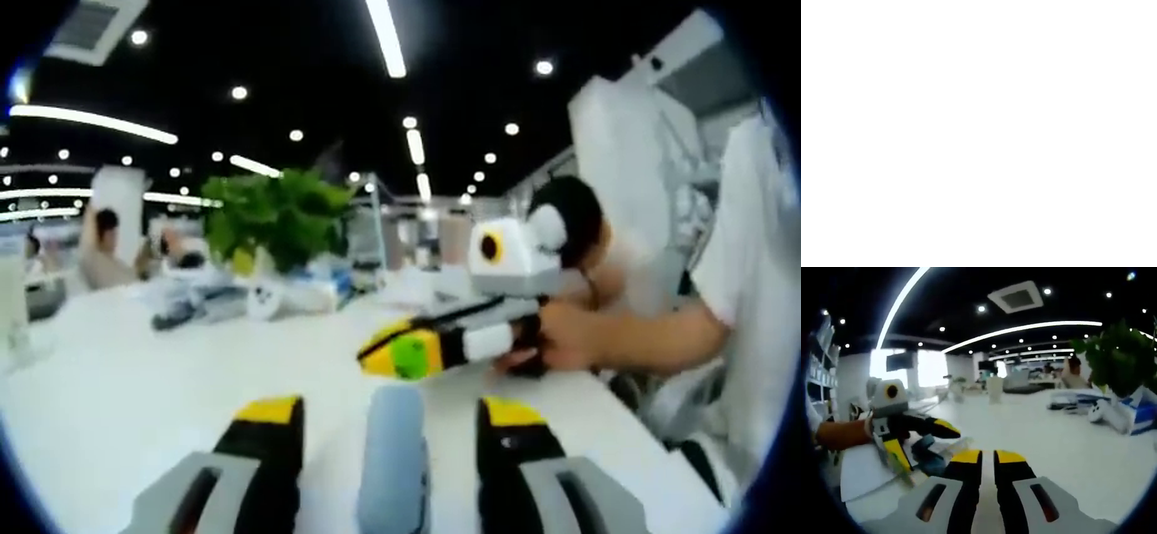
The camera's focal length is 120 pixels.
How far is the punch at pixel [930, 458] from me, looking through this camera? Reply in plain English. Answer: It's 0.13 m away.
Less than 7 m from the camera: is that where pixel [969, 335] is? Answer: yes
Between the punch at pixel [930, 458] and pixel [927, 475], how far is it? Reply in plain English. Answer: My estimate is 0.03 m.
